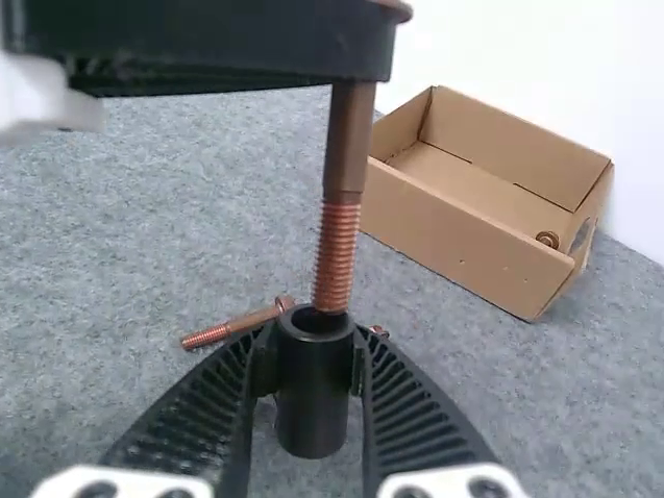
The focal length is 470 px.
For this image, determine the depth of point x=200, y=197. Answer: Around 396mm
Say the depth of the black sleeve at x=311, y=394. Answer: Around 108mm
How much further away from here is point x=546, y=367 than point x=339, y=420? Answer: Around 217mm
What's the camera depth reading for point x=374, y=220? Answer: Around 384mm
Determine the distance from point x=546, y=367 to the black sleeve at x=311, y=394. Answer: Around 281mm
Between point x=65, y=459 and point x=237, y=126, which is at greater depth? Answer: Point x=237, y=126
